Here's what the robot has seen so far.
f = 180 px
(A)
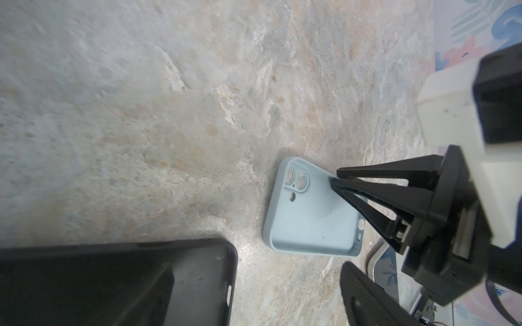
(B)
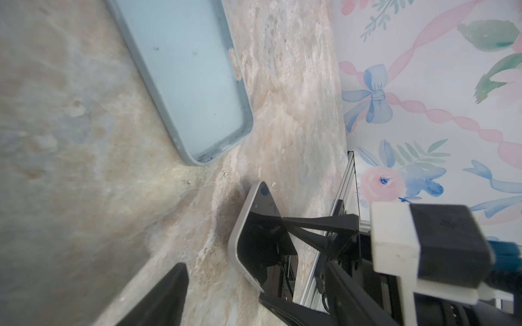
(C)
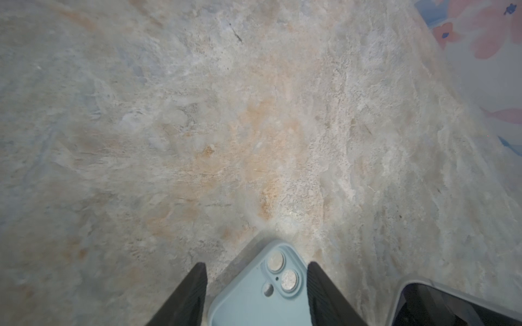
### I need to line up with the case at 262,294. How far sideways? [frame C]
0.6 cm right, approximately.

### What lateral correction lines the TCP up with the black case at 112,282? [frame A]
My estimate is 7.1 cm left.

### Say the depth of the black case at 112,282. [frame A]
It's roughly 9.2 cm from the lens.

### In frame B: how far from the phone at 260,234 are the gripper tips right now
Around 6.6 cm, I'd say.

